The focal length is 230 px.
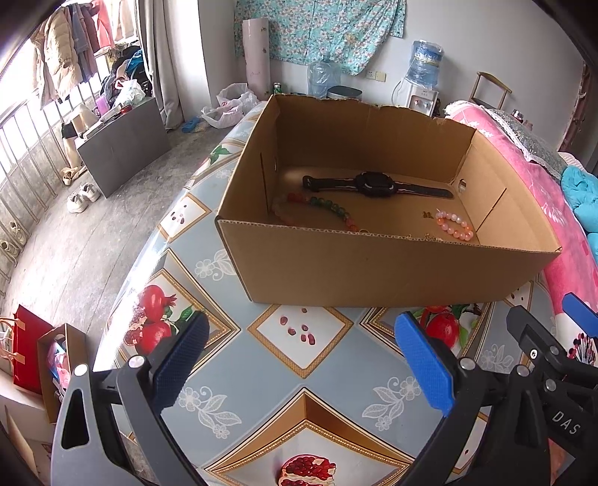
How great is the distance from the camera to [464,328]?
185mm

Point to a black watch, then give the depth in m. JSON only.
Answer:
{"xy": [373, 184], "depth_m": 0.278}

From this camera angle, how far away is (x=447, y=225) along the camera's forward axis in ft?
0.857

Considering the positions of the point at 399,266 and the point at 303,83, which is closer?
the point at 399,266

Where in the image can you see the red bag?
(29, 347)

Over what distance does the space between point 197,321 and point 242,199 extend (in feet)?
0.308

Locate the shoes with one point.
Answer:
(85, 193)

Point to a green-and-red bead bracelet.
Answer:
(325, 209)

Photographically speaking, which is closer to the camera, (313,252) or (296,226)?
(313,252)

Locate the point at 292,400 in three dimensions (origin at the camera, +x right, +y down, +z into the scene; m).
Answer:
(-0.005, 0.120, 0.157)

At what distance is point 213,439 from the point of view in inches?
5.23

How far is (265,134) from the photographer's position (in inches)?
8.18

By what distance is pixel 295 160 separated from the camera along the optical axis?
31.1 centimetres

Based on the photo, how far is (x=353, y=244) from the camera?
0.381 ft

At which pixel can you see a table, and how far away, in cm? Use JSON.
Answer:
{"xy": [283, 392], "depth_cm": 16.1}

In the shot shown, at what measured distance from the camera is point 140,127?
94.3cm

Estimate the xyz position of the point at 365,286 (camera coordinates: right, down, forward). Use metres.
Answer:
(0.048, 0.026, 0.161)

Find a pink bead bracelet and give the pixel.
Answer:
(453,224)

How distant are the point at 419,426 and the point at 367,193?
0.269 meters

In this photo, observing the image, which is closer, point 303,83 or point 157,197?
point 157,197

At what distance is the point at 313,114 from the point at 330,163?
8.0cm

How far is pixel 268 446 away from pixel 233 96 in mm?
1863

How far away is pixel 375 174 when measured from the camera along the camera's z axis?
0.952ft
